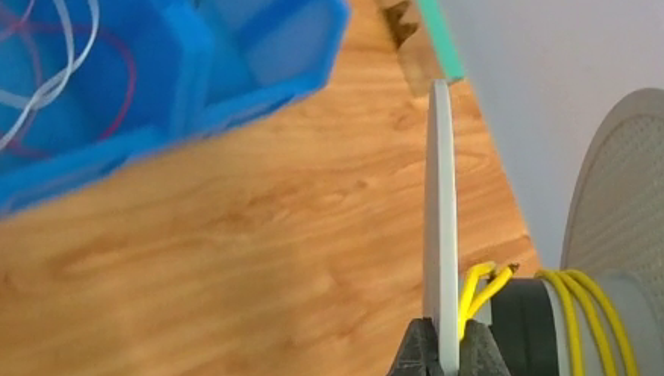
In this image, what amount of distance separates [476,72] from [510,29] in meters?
0.073

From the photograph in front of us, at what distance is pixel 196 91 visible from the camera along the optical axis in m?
0.428

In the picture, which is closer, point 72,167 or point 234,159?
point 72,167

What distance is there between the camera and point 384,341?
1.889 feet

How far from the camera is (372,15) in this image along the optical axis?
0.739m

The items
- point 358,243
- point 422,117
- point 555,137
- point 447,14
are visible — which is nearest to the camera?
point 358,243

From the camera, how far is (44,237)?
1.401 feet

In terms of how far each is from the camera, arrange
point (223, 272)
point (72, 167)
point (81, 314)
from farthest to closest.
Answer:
point (223, 272), point (81, 314), point (72, 167)

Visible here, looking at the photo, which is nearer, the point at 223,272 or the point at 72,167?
the point at 72,167

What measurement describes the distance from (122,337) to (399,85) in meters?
0.414

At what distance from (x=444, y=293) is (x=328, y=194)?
48.2 centimetres

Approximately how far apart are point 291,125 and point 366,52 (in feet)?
0.522

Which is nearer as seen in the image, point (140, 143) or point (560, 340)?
point (560, 340)

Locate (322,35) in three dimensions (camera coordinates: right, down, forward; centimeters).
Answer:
(-0.5, -11.7, 53.1)

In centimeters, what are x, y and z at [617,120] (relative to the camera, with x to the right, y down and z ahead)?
(8.5, -2.1, 18.6)

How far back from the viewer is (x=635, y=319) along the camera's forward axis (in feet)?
0.514

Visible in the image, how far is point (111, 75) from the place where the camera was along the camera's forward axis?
17.51 inches

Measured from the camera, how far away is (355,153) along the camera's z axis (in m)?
0.639

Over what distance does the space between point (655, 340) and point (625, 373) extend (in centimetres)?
1.2

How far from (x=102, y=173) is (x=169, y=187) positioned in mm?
72

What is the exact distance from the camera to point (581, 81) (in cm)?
79.8

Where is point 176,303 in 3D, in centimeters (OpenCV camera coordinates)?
(-10.3, 7.9, 46.4)

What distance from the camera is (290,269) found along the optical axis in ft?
1.764
